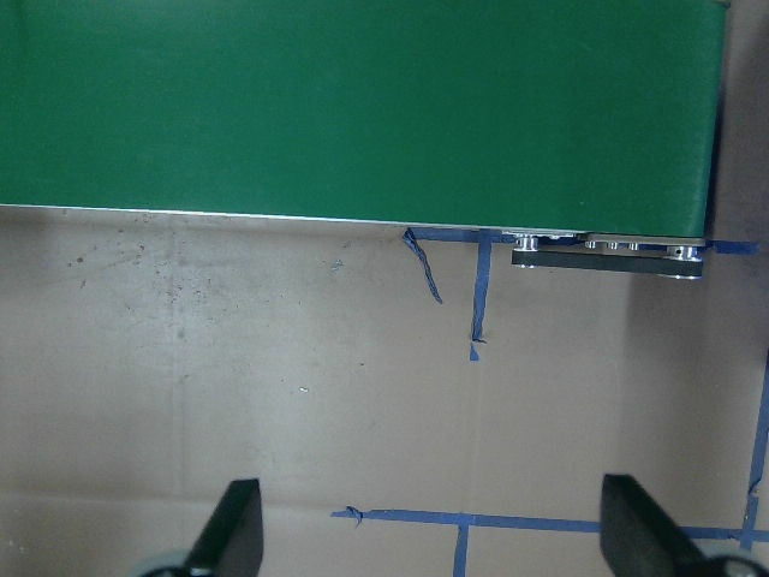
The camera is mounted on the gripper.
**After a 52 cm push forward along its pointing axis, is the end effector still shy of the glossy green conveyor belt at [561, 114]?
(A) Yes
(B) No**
B

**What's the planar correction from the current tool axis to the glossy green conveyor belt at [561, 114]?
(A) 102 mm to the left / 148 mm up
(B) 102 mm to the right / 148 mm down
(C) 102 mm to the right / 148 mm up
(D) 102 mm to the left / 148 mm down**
C

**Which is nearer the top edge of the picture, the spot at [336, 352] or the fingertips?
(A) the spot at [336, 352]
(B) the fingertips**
A

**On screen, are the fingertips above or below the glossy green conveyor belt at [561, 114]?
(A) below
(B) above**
A

